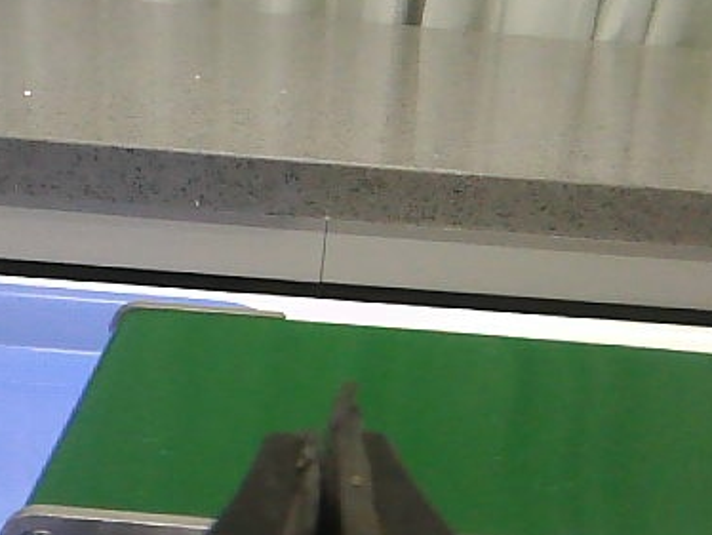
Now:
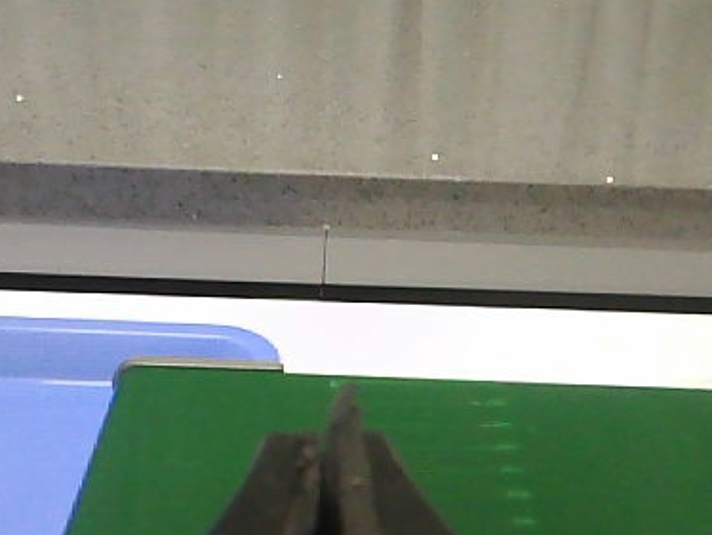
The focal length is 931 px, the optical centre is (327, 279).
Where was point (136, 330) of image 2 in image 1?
[133, 300]
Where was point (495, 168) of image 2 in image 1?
[496, 167]
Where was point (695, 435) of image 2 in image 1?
[701, 389]
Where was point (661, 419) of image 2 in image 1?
[666, 376]
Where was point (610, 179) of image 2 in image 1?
[608, 181]
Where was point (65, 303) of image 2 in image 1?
[60, 286]
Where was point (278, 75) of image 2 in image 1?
[282, 91]
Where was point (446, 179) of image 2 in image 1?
[447, 173]
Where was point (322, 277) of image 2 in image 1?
[320, 274]
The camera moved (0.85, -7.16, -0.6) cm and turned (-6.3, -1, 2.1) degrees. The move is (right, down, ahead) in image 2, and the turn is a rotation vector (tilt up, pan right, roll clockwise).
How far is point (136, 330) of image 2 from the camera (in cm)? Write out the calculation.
Match in image 1: (133, 300)
Lens distortion: small
With the camera's turn undone = (133, 300) rotated by (6.3, 1, -2.1) degrees = (148, 204)
Disparity in y = 204 - 330 = -126 px
Pixels from centre = 204 - 279 = -75 px
Depth = (focal length * move down - pixels from centre * move ahead) / disparity = (931 * (-7.16) - (-75) * (-0.6)) / (-126) = (-6665.96 - 45) / (-126) = -6710.96 / (-126) = 53.3 cm
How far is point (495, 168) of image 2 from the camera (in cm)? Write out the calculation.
Match in image 1: (496, 167)
Lens distortion: small
With the camera's turn undone = (496, 167) rotated by (6.3, 1, -2.1) degrees = (510, 54)
Disparity in y = 54 - 168 = -114 px
Pixels from centre = 54 - 279 = -225 px
Depth = (focal length * move down - pixels from centre * move ahead) / disparity = (931 * (-7.16) - (-225) * (-0.6)) / (-114) = (-6665.96 - 135) / (-114) = -6800.96 / (-114) = 59.7 cm
